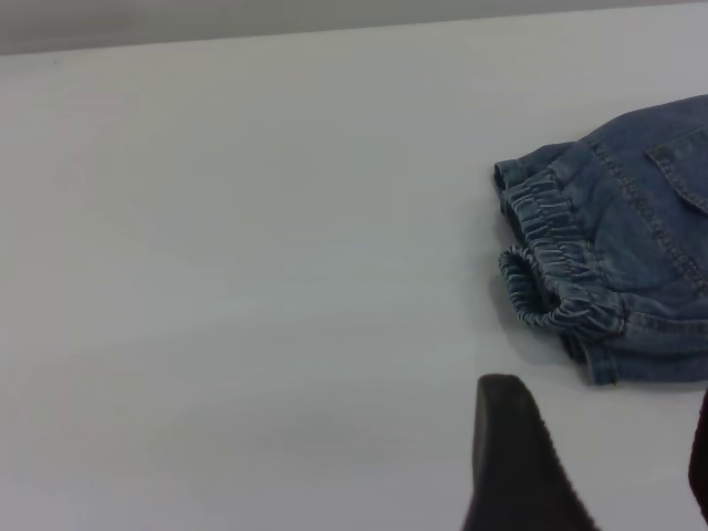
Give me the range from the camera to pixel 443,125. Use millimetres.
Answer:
604 millimetres
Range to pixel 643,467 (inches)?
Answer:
16.9 inches
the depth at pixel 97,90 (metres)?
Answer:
0.623 metres
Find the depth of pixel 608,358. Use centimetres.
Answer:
44.4 centimetres
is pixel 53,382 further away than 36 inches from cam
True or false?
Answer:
false
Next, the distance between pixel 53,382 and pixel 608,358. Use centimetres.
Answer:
36.6 centimetres
